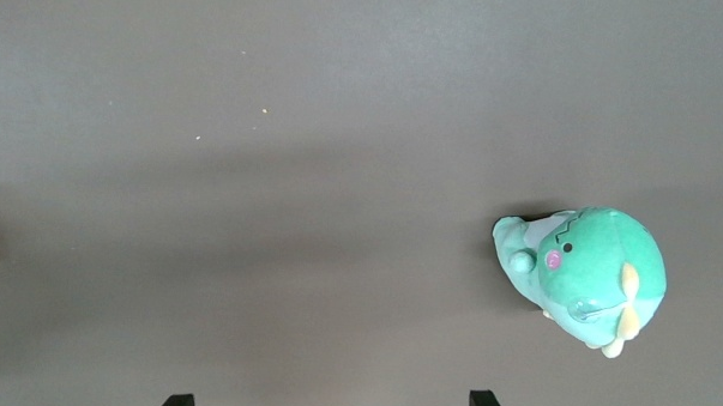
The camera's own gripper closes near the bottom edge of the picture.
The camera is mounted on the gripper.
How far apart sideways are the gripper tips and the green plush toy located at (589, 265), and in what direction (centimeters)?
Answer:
Right: 20.1 centimeters.
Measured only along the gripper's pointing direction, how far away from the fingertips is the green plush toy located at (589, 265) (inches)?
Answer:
Around 8.7 inches.
